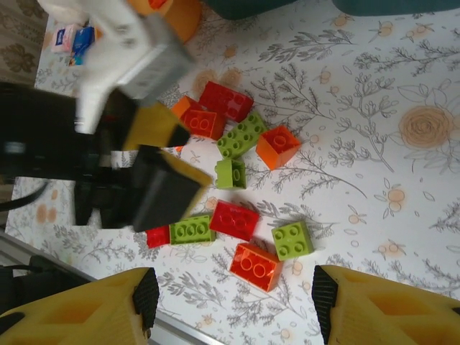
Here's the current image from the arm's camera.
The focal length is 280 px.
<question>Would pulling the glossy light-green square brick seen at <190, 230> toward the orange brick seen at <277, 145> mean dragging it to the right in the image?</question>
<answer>Yes.</answer>
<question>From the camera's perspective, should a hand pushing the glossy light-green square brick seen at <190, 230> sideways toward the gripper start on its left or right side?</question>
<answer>Left.</answer>
